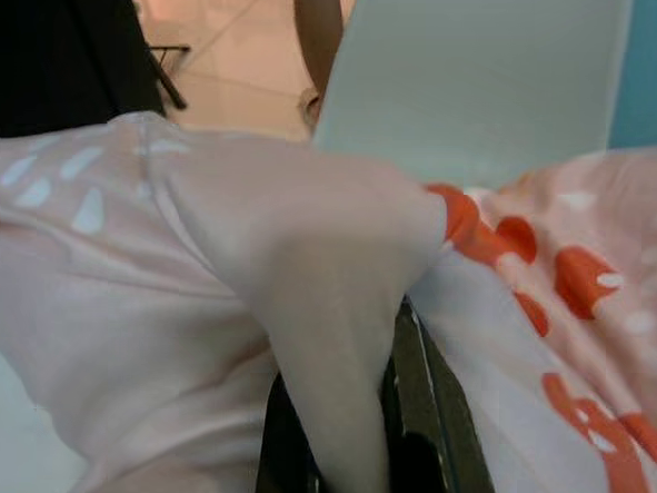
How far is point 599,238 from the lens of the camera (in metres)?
0.155

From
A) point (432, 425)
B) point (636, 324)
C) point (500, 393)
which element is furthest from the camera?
point (636, 324)

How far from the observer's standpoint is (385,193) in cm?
9.1

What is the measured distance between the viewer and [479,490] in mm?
62

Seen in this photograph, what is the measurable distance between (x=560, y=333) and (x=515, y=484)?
72 mm

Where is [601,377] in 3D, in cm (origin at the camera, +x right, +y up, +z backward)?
(7.7, -3.7, -12.7)

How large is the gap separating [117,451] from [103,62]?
944 mm

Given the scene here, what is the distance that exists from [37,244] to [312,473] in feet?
0.328

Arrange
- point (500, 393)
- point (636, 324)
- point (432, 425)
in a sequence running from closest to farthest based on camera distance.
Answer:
1. point (432, 425)
2. point (500, 393)
3. point (636, 324)

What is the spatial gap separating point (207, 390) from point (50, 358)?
46mm

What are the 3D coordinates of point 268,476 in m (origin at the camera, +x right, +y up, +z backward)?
(-0.008, -0.031, -0.060)

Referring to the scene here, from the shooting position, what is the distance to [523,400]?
9.2 cm

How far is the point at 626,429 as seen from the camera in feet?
0.388

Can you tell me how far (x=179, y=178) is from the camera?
0.358 feet

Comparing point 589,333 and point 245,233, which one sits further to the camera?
point 589,333

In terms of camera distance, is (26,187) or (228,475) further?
(26,187)

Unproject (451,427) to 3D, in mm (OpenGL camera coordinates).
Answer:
(18, -26, -65)

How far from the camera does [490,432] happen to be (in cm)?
8.2

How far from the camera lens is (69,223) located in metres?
0.120

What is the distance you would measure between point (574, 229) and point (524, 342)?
0.070 meters

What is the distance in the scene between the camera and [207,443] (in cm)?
8.4

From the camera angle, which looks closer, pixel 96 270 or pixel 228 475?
pixel 228 475

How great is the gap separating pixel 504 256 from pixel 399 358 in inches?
4.06
